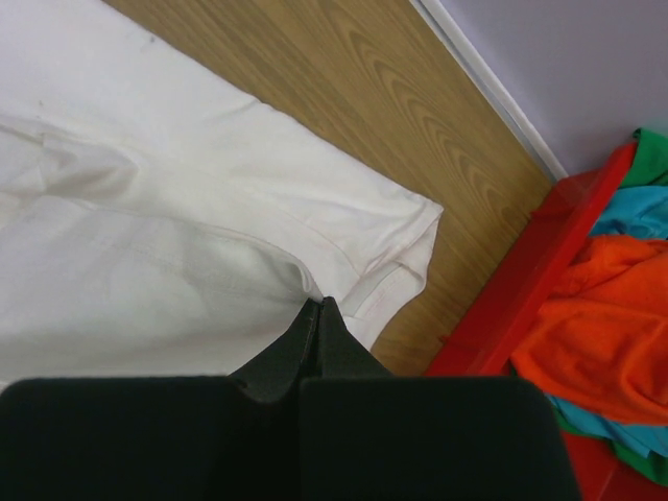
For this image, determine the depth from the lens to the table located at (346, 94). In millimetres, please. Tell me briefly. Estimated at 321 millimeters.
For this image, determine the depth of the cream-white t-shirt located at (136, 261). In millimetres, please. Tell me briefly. Estimated at 204 millimeters.
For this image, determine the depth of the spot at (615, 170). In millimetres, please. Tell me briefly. Estimated at 321 millimeters.
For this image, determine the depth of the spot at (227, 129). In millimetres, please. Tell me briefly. Estimated at 285 millimeters.
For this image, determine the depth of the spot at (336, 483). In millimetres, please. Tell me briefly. Estimated at 29 millimeters.
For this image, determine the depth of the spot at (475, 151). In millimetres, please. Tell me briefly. Estimated at 365 millimeters.
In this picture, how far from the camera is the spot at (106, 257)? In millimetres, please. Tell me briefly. It's roughly 206 millimeters from the lens.
